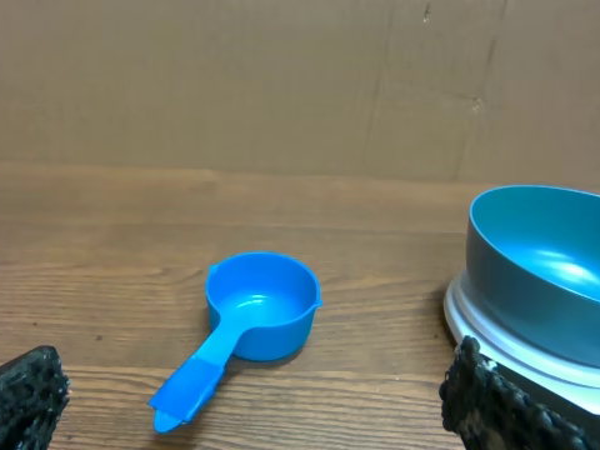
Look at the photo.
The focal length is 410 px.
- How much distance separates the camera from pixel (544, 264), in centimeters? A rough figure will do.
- Maybe 38 centimeters.
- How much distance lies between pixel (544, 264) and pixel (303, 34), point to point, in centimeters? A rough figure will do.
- The distance is about 39 centimeters.
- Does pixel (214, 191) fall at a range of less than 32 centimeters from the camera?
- no
